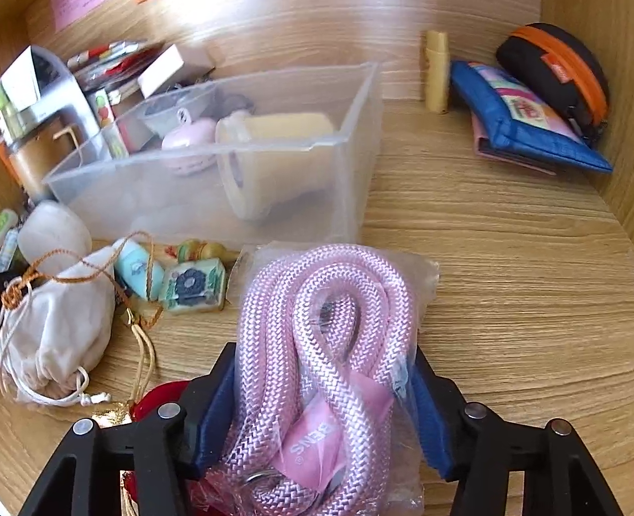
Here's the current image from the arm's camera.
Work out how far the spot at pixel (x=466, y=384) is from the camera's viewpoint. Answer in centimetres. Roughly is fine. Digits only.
12
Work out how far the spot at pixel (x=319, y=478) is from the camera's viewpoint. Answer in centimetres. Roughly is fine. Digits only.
7
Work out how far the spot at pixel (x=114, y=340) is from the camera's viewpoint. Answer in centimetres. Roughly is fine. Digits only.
15
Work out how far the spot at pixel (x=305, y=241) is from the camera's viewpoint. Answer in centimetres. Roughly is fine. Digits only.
16
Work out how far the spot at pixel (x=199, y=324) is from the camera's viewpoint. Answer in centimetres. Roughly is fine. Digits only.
16
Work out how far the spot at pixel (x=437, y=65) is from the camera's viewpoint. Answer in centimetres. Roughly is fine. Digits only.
27
